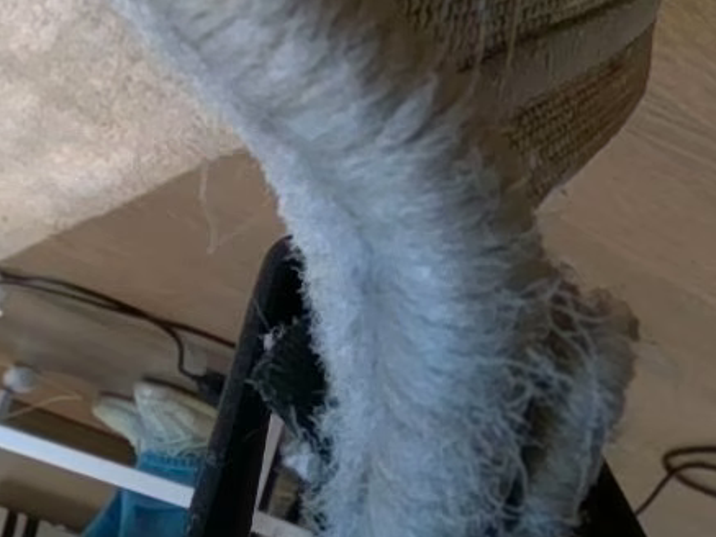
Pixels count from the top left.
range the surface at (92, 279) to the surface at (122, 166) (centimetres): 36
the surface at (92, 279) depth beyond the surface at (135, 241) (centimetres): 17
more remote of the surface at (133, 252) and the surface at (122, 166): surface at (133, 252)
the surface at (51, 259) camera depth (centimetres): 99
the surface at (136, 108) depth (from camera) (centimetres): 58
depth of the surface at (43, 259) (centimetres): 100
the surface at (43, 259) to the surface at (136, 108) dist (centimetres): 46
